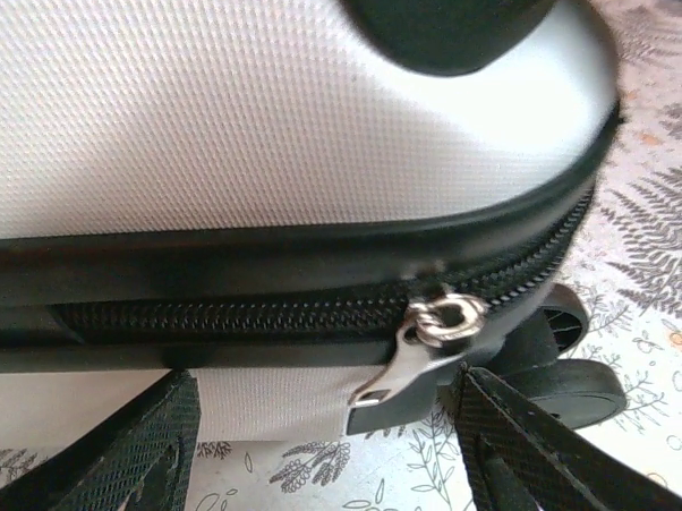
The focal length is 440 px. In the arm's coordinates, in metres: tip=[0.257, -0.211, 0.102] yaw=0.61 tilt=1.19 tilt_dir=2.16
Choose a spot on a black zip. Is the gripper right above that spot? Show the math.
Black zip: pixel (239, 314)
Where the gripper would land: (327, 390)
Error right in the image ≈ -0.016 m
Error up in the image ≈ 0.001 m
Image right, in the arm's axes = (cos(yaw), sin(yaw)) = (cos(0.61), sin(0.61)) = (0.820, 0.573)
Image up, in the arm's axes = (-sin(yaw), cos(yaw)) = (-0.573, 0.820)
Move = error right × image right + error up × image up = -0.016 × (0.820, 0.573) + 0.001 × (-0.573, 0.820) = (-0.014, -0.008) m
Target = tip + move = (0.257, -0.211) + (-0.014, -0.008) = (0.243, -0.219) m
Length of the move = √((-0.014)² + (-0.008)²) = 0.016 m
Lined up (within 0.02 m)? 0.016 < 0.02, so yes
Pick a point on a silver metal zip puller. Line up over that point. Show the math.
Silver metal zip puller: pixel (409, 359)
Where the gripper would land: (327, 390)
Error right in the image ≈ 0.015 m
Error up in the image ≈ 0.001 m
Image right, in the arm's axes = (cos(yaw), sin(yaw)) = (cos(0.61), sin(0.61)) = (0.820, 0.573)
Image up, in the arm's axes = (-sin(yaw), cos(yaw)) = (-0.573, 0.820)
Move = error right × image right + error up × image up = 0.015 × (0.820, 0.573) + 0.001 × (-0.573, 0.820) = (0.012, 0.009) m
Target = tip + move = (0.257, -0.211) + (0.012, 0.009) = (0.269, -0.202) m
Length of the move = √(0.012² + 0.009²) = 0.015 m
Lined up before moving (within 0.02 m)? 0.015 < 0.02, so yes
